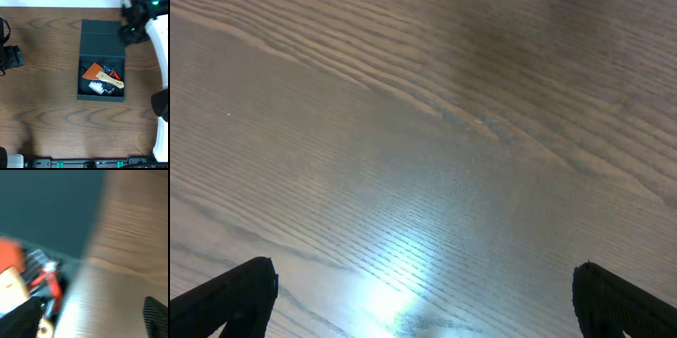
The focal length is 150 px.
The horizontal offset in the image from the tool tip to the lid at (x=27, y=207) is 0.089 m to the left.
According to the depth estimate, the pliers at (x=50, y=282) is 0.267 m from the camera.
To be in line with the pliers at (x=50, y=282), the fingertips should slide 0.073 m to the left.
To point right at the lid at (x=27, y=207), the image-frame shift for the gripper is up.
